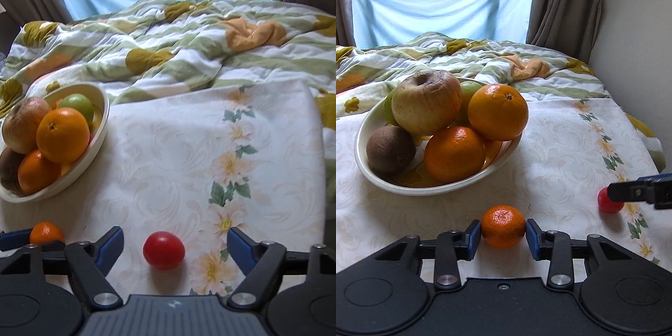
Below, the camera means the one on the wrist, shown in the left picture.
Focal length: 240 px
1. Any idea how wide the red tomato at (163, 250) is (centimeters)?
Something like 3.3 cm.
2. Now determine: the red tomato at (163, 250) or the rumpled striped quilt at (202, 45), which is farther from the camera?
I'd go with the rumpled striped quilt.
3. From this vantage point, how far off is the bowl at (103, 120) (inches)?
Estimated at 9.6 in.
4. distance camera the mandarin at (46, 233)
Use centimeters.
It's roughly 19.3 cm from the lens.
